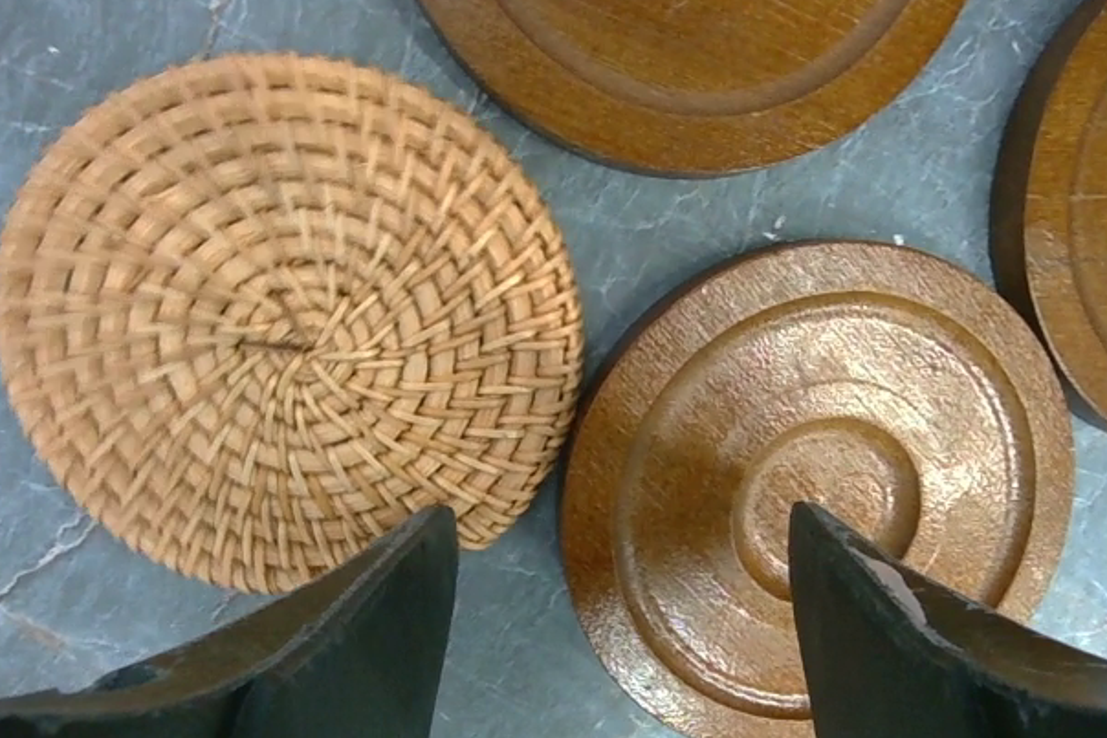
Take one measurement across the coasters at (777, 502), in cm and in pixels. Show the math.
True span ≈ 10.7 cm
Endpoints: (583, 630), (1030, 337)
Span in pixels = √((1030 − 583)² + (630 − 337)²) = 534 px
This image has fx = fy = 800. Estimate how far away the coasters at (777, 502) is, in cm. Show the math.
Distance from the camera = focal length × true span ÷ span in pixels = 800 × 10.7 ÷ 534 = 16.0 cm
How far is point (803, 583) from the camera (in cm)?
13.2
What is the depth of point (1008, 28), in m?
0.157
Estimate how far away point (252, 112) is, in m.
0.126
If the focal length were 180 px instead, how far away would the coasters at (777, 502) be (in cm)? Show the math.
Distance from the camera = focal length × true span ÷ span in pixels = 180 × 10.7 ÷ 534 = 3.6 cm
